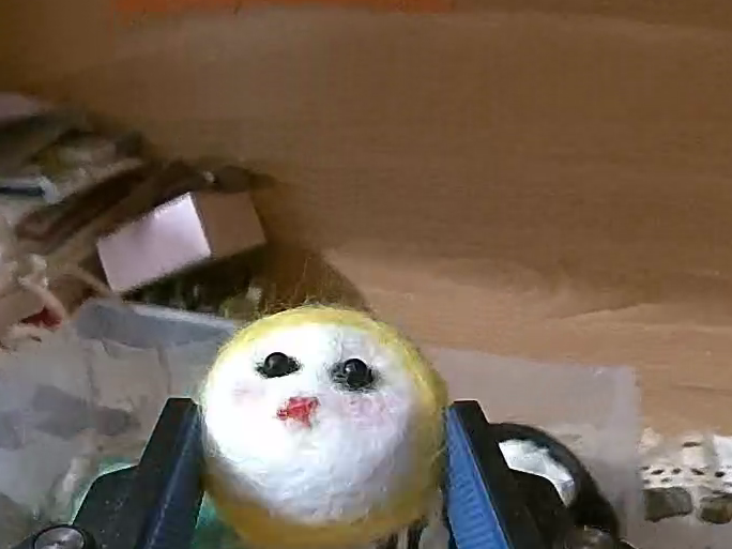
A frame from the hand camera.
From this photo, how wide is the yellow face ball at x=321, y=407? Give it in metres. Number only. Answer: 0.041
